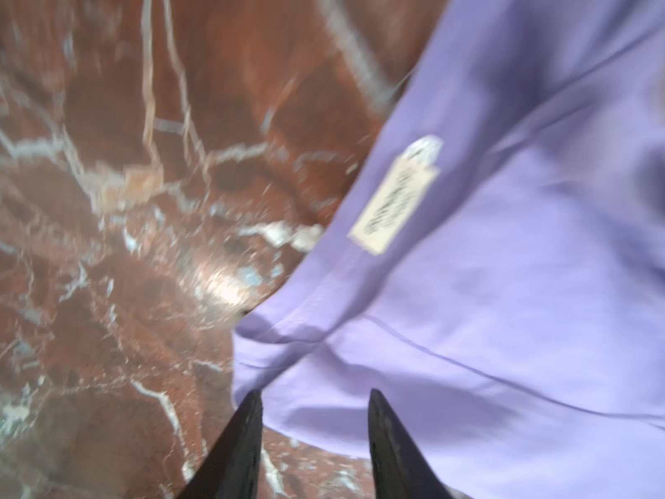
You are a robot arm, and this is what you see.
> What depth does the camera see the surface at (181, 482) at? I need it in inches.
6.1 inches.
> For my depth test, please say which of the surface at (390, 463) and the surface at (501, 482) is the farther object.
The surface at (501, 482).
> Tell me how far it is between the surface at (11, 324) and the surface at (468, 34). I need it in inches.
9.3 inches.
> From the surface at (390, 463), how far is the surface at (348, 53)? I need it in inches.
5.1 inches.
